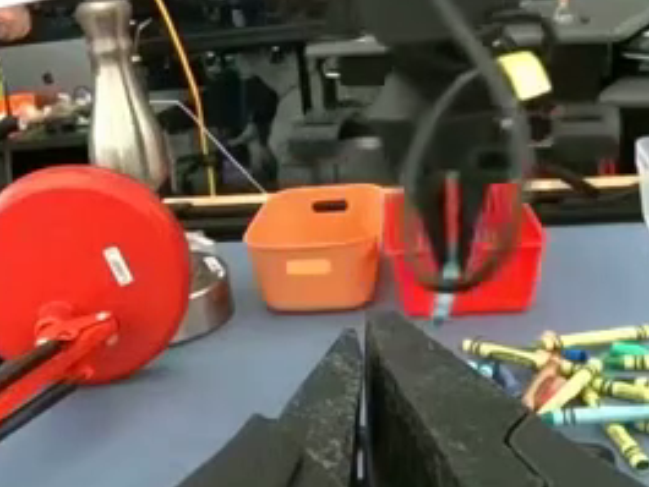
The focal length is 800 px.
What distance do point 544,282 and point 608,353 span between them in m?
0.126

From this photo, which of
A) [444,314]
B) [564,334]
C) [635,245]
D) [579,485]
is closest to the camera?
[579,485]

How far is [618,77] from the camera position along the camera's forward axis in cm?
107.3

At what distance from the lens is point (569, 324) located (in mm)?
555

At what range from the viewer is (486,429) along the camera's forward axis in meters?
0.073

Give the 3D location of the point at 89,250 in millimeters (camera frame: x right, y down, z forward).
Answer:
(-149, 5, 493)

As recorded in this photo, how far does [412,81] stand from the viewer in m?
0.396

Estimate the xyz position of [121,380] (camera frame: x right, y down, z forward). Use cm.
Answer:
(-13.8, 9.3, 53.3)

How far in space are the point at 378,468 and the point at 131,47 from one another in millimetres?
525

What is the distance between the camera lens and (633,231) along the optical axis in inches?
28.01

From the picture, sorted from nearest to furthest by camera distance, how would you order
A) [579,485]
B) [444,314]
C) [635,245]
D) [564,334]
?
[579,485], [564,334], [444,314], [635,245]

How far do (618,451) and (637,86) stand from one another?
0.737 metres

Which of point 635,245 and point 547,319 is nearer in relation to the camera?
point 547,319

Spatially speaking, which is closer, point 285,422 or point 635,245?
point 285,422

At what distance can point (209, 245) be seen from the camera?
751 millimetres

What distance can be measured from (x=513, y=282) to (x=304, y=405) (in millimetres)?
513

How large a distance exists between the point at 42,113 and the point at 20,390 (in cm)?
182.7

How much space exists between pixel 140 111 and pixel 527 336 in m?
0.315

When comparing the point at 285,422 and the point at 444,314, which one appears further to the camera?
the point at 444,314

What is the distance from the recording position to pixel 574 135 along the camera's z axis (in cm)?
41.4

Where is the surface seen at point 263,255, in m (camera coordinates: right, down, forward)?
(-0.047, 0.009, 0.593)

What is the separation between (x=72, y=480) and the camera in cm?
43.0

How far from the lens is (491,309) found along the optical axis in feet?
1.911
